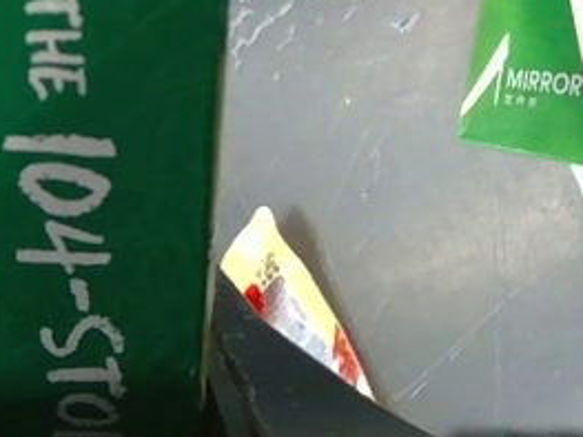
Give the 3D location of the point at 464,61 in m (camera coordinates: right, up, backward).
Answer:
(0.065, 0.062, -0.389)

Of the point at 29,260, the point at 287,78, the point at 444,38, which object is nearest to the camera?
the point at 29,260

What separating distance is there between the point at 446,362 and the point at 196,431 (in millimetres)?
25

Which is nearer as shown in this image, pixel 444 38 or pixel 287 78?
pixel 444 38

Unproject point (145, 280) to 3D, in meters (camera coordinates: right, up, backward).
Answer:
(-0.013, -0.006, -0.085)

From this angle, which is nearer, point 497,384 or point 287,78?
point 497,384

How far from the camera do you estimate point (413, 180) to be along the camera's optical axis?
1.370 ft

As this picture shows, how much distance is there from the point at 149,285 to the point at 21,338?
0.013 meters

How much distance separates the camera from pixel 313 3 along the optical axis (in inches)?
18.53

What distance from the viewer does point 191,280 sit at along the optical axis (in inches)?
3.43

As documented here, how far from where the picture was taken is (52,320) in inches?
3.38

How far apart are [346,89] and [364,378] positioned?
0.363m

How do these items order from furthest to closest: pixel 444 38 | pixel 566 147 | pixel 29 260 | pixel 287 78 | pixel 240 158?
pixel 240 158
pixel 287 78
pixel 444 38
pixel 566 147
pixel 29 260

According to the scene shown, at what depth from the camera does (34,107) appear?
0.071m

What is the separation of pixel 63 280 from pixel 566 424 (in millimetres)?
41

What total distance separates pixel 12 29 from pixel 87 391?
3.9 cm

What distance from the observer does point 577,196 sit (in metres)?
0.351

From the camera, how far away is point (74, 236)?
0.263ft

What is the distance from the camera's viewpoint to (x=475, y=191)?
0.390 metres

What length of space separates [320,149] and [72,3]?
40.6 centimetres

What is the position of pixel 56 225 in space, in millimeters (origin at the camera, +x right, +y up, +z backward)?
(-20, -1, -79)

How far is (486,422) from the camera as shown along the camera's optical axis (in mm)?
79

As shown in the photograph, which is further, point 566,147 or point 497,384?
point 566,147
